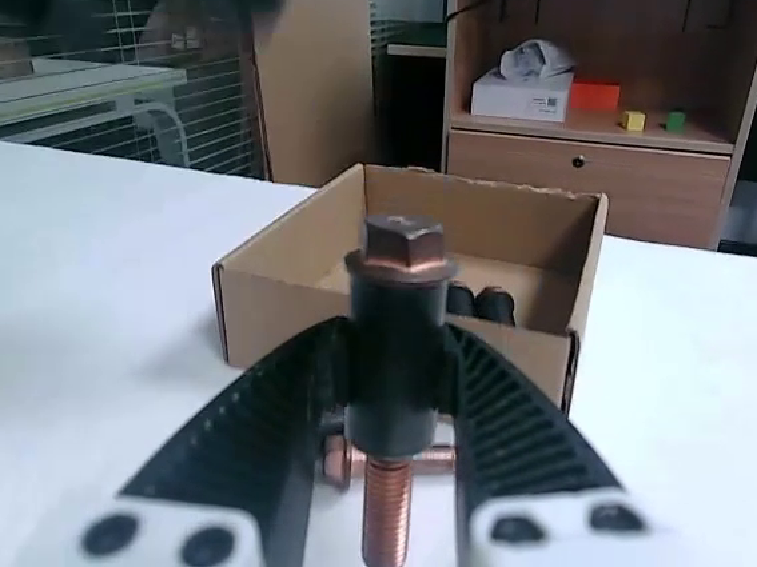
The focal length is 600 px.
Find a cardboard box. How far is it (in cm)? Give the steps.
Position in the image: (541, 100)
Edge pixels: (473, 91), (568, 97)
Apparent size = sqrt((568 - 473)**2 + (97 - 91)**2) = 95 px
True size ~ 18.5 cm
Depth = focal length * true size / apparent size = 600 * 18.5 / 95 = 116.8 cm
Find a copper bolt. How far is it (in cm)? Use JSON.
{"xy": [345, 463], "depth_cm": 21.5}
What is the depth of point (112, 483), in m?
0.210
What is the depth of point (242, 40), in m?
1.120
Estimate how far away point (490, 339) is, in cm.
23.4
